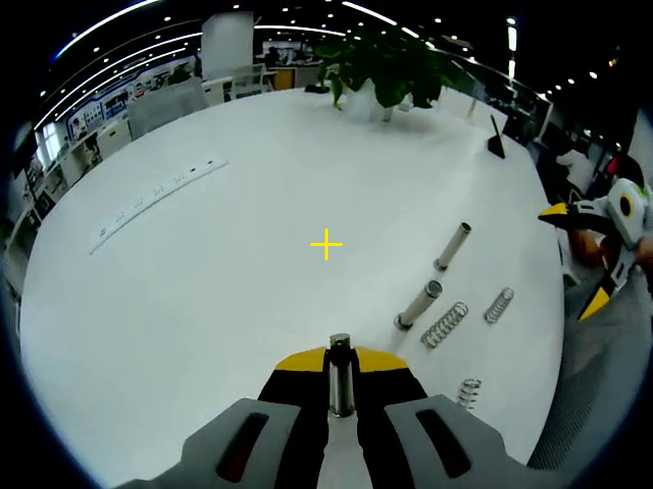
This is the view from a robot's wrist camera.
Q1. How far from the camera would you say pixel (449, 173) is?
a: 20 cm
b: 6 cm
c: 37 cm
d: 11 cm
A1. c: 37 cm

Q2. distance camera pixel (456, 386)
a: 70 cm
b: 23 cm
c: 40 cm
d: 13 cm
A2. d: 13 cm

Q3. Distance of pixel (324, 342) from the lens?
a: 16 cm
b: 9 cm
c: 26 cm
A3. a: 16 cm

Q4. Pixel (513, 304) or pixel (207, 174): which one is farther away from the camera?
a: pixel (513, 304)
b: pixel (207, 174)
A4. b: pixel (207, 174)

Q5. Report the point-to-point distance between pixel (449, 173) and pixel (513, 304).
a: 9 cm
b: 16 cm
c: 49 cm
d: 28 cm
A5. d: 28 cm

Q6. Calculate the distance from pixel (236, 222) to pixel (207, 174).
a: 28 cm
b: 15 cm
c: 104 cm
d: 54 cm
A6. b: 15 cm

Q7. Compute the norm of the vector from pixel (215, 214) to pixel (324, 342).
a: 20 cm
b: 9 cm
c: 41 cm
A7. a: 20 cm

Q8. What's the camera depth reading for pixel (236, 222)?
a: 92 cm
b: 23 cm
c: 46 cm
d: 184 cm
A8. b: 23 cm

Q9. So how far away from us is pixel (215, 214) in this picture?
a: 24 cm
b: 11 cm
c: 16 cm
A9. a: 24 cm

